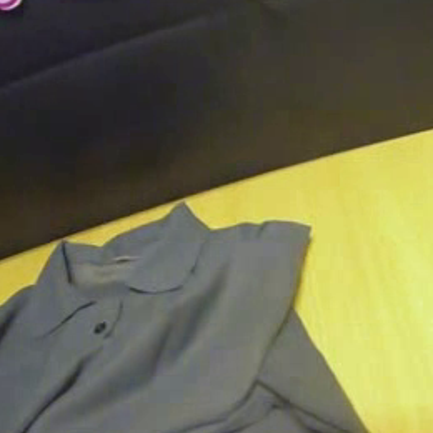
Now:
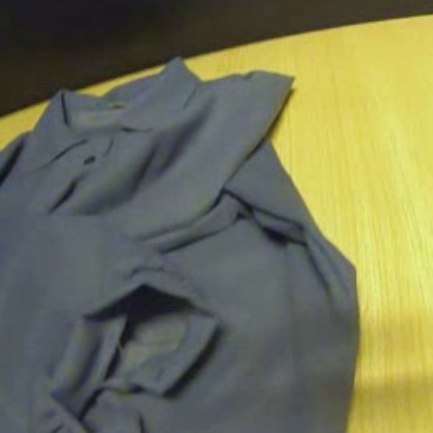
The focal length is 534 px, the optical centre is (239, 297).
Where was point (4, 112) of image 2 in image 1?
[5, 254]
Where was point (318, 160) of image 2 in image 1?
[353, 329]
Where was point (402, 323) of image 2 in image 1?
out of view
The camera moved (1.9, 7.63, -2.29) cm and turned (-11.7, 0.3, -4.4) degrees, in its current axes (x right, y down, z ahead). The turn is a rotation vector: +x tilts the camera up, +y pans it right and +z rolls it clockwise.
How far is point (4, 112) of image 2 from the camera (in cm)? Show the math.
Match in image 1: (5, 254)
Lens distortion: too large to triangulate
Estimated depth: about 70.4 cm
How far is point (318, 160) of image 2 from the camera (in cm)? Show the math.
Match in image 1: (353, 329)
Lens distortion: too large to triangulate
Estimated depth: about 40.4 cm
